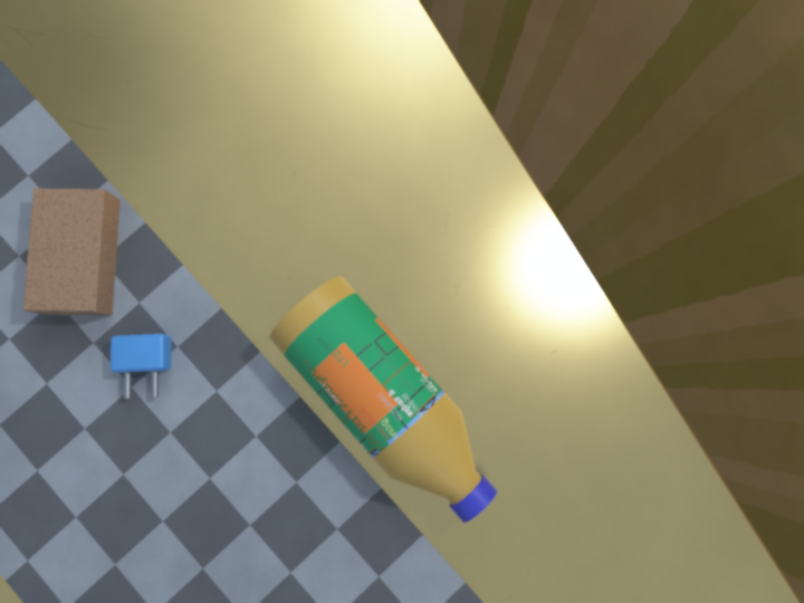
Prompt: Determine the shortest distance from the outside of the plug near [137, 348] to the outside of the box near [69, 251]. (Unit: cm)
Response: 2 centimeters.

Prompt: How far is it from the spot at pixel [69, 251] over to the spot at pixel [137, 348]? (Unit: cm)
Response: 8 centimeters.

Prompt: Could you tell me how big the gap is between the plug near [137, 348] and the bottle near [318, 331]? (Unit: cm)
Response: 8 centimeters.

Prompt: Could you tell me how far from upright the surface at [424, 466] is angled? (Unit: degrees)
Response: 57°.

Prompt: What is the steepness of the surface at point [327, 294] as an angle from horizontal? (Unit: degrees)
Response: 32°.

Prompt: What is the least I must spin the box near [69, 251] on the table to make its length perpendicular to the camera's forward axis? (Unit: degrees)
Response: 89°.

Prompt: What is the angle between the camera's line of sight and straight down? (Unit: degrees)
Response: 7°.

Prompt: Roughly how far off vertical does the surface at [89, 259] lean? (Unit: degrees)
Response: 90°.

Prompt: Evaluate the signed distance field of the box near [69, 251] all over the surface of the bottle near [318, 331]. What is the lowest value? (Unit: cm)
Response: 12 centimeters.

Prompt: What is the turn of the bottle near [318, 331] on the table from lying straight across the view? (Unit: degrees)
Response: 48°.

